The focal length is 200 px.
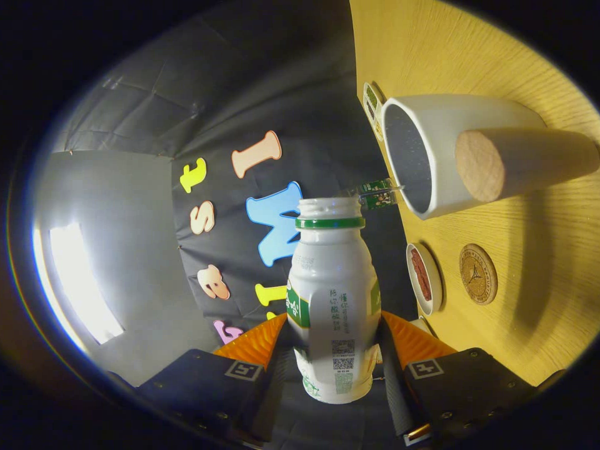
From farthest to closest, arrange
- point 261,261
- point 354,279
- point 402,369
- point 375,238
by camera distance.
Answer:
point 261,261
point 375,238
point 354,279
point 402,369

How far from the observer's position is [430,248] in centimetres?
33.2

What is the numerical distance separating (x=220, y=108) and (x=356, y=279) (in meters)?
1.153

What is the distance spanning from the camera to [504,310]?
10.5cm

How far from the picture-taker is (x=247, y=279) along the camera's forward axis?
0.929 m

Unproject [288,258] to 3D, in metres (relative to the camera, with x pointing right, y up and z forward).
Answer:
(-0.051, -0.159, 0.847)

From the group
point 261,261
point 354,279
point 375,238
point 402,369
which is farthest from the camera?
point 261,261

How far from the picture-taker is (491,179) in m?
0.055

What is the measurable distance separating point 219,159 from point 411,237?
96.2 cm

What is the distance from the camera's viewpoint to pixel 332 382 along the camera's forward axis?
95mm

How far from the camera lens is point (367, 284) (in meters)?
0.095

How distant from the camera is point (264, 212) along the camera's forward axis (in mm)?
879

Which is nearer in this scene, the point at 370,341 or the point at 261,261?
the point at 370,341

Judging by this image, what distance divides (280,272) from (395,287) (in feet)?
1.580

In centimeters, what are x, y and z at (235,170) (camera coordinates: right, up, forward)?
(-31.5, 29.7, 92.1)

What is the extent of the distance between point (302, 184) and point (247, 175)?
284 millimetres

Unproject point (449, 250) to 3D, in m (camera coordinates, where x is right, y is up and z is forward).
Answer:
(0.224, -0.044, 0.249)

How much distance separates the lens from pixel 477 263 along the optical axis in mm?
164

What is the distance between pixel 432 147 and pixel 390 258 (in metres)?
0.696

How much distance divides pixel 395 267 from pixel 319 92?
35.30 inches

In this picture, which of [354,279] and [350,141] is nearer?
[354,279]

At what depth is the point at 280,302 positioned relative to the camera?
87.3 cm

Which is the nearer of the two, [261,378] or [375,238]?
[261,378]
